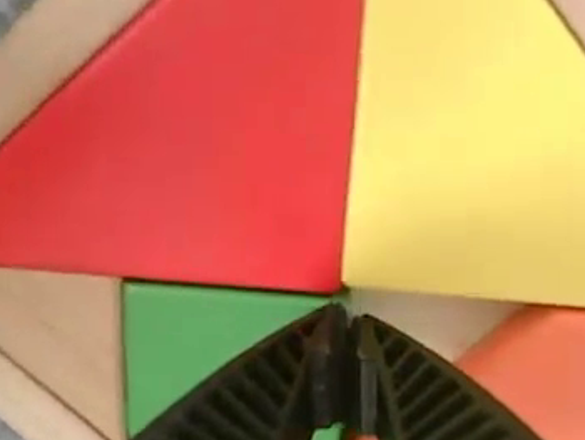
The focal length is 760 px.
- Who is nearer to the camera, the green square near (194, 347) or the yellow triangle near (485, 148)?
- the yellow triangle
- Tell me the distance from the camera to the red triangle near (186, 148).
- 0.120 m
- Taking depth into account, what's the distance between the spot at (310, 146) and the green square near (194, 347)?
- 0.043 m
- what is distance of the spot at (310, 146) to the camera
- 0.117 m
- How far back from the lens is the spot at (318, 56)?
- 0.111 m
